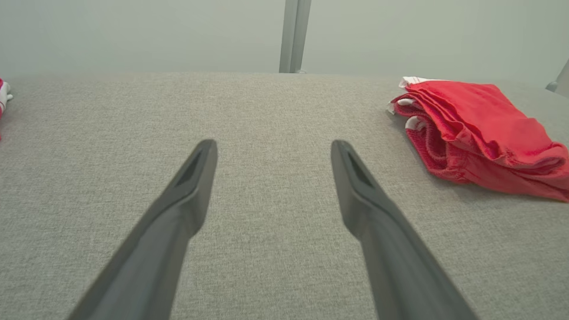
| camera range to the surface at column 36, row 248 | 188 millimetres. |
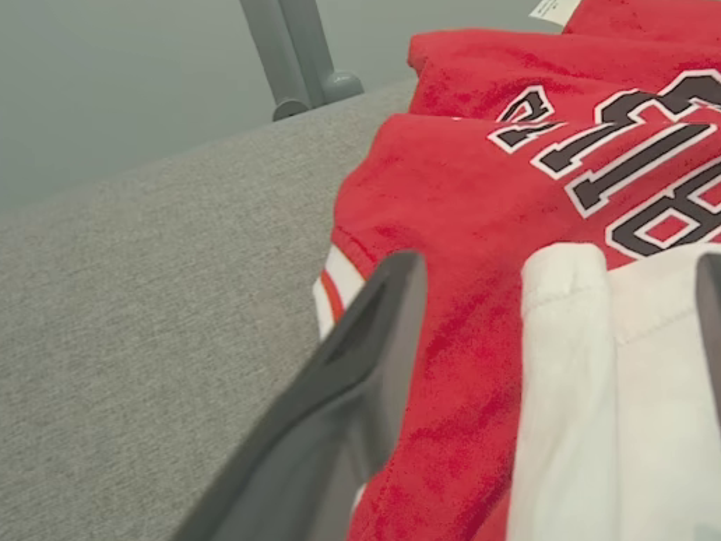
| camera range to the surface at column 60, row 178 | 683 millimetres. |
